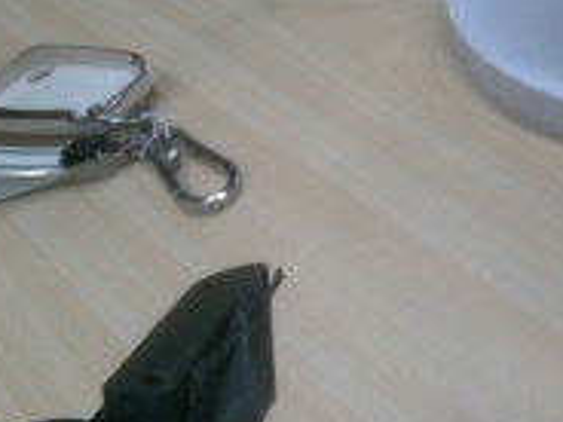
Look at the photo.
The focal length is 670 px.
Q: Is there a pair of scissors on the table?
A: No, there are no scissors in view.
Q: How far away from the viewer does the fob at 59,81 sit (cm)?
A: 28.0 cm
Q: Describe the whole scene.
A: A shiny silver object with a metal clasp lies on a light wood-grain surface at the upper left. Part of a round white object shows in the upper right corner. A dark gripper finger reaches in from the bottom of the view.
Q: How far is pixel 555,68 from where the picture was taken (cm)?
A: 20.3 cm
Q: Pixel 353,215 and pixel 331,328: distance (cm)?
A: 4.1 cm
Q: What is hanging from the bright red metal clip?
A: The clip is silver, not red.
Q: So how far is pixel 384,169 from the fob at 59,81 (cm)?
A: 13.7 cm
